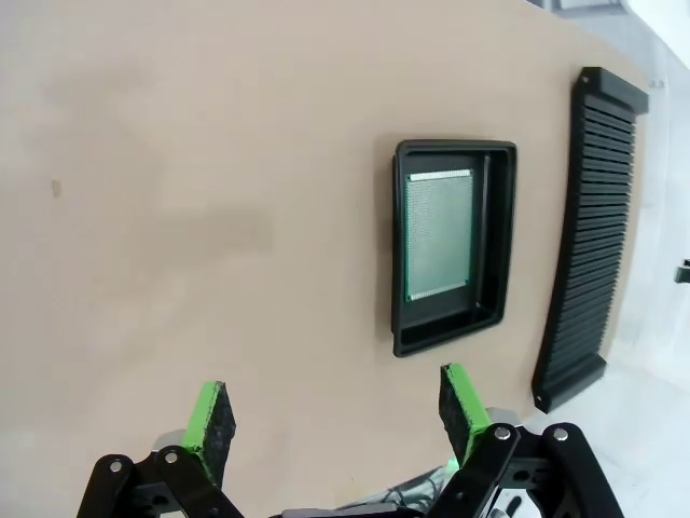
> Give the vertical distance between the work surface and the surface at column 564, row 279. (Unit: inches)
It's 0.6 in up.
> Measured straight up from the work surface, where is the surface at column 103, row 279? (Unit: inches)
Its height is 0.0 in.
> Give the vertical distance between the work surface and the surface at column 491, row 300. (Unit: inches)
It's 0.8 in up.
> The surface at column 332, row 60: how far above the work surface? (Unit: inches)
It's 0.0 in up.
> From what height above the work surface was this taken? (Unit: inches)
It's 10.9 in up.
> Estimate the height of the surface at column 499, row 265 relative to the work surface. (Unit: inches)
It's 1.0 in up.
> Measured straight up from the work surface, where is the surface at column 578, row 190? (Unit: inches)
It's 0.7 in up.
